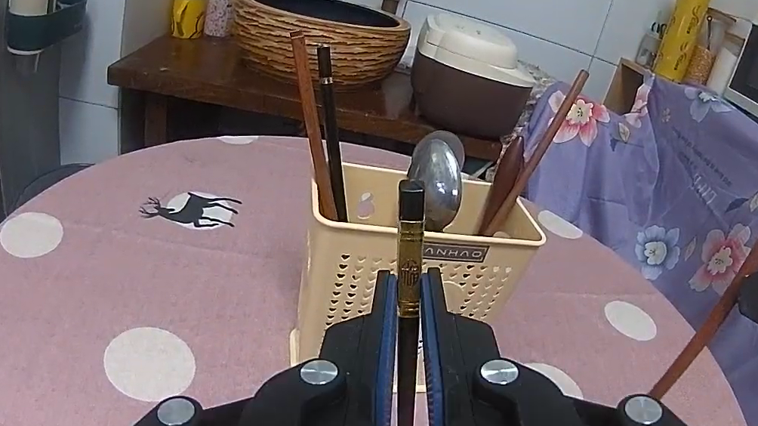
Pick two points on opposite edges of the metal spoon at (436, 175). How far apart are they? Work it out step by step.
True size ~ 5.6 cm
Edges: (423, 139), (452, 220)
Size in pixels = sqrt((452 - 423)**2 + (220 - 139)**2) = 86 px
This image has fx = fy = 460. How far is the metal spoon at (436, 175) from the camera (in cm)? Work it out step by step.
Distance from the camera = focal length * true size / size in pixels = 460 * 5.6 / 86 = 30.0 cm
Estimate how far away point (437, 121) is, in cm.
88.5
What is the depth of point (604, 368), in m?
0.396
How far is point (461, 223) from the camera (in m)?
0.336
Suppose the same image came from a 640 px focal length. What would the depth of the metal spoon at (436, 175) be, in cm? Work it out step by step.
Distance from the camera = focal length * true size / size in pixels = 640 * 5.6 / 86 = 41.7 cm
